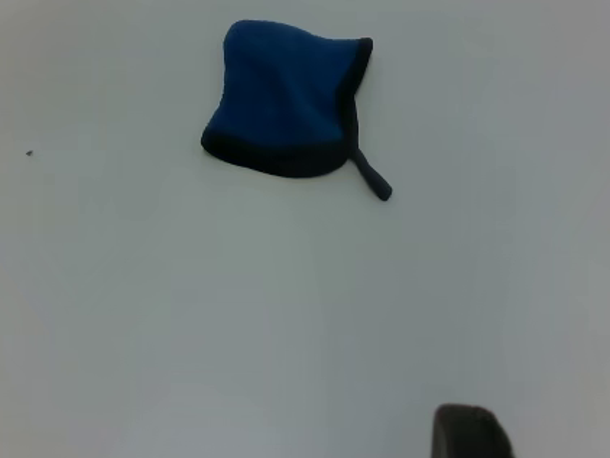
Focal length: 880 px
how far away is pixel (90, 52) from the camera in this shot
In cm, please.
63.9
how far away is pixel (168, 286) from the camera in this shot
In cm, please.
53.8
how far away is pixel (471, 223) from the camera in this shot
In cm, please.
57.2
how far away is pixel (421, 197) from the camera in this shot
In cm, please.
58.1
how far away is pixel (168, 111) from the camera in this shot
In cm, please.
61.2
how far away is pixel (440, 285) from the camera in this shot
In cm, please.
54.7
